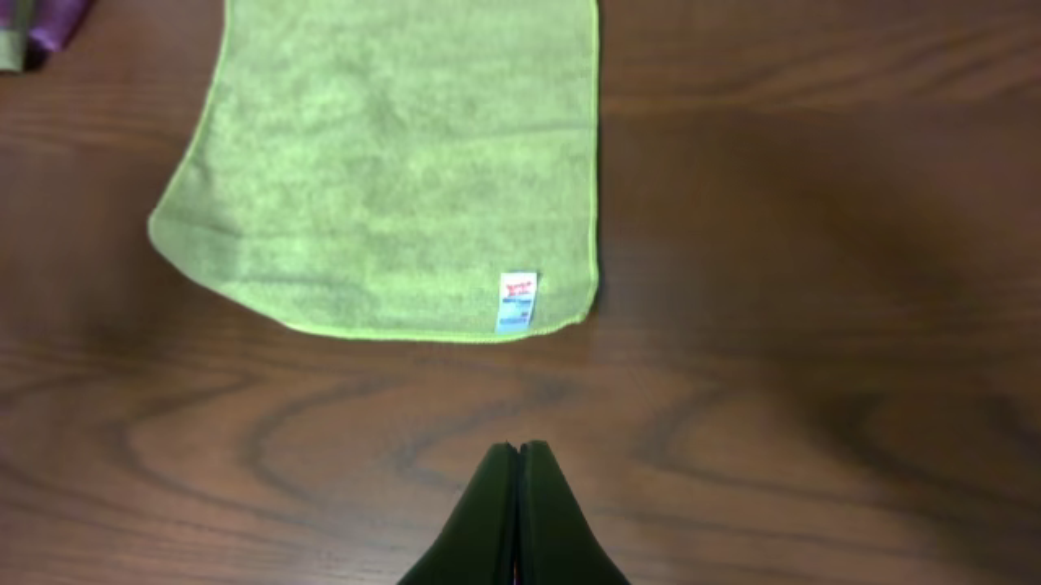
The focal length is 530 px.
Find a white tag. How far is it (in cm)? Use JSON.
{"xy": [518, 283], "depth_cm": 31.3}
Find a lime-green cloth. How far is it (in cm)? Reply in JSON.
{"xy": [384, 181], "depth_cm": 35.5}
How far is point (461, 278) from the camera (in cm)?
32.1
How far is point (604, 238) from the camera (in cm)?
32.1
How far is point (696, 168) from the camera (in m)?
0.326
